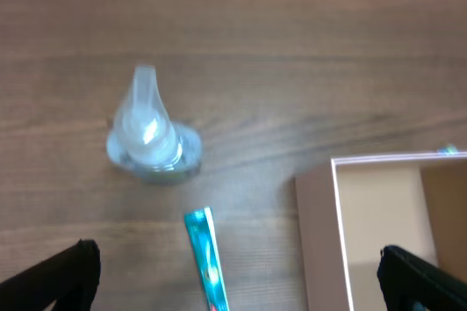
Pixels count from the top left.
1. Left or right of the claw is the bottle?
left
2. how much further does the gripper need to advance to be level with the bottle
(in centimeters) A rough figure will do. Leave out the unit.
12
